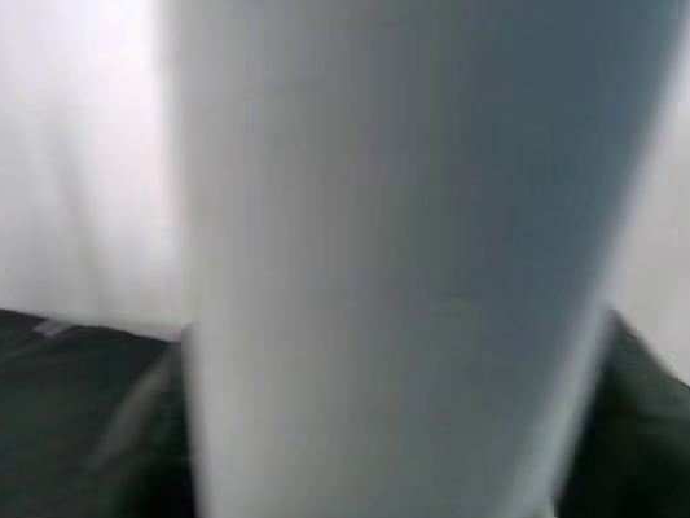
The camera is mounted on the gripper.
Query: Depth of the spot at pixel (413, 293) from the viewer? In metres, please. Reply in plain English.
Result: Measured from the camera, the spot at pixel (413, 293) is 0.062 m away.
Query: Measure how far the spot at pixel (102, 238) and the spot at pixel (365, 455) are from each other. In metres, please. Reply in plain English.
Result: Measured in 3D, the distance from the spot at pixel (102, 238) to the spot at pixel (365, 455) is 0.758 m.
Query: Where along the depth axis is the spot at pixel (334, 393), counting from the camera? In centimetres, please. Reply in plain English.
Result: The spot at pixel (334, 393) appears at a camera distance of 6.2 cm.
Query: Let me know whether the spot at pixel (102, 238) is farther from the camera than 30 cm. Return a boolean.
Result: true
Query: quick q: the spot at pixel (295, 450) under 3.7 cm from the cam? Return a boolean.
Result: false
